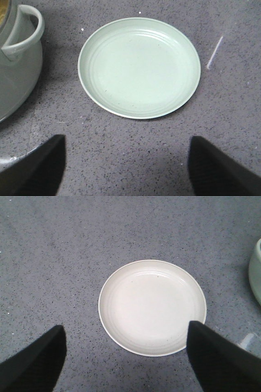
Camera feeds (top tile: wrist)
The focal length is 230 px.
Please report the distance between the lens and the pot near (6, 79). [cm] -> 28.8 cm
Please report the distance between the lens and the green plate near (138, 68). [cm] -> 39.3 cm
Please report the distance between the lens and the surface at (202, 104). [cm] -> 37.4 cm
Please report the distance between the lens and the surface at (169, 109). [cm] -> 34.5 cm
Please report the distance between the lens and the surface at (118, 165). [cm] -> 32.6 cm
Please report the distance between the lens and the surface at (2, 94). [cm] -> 29.4 cm
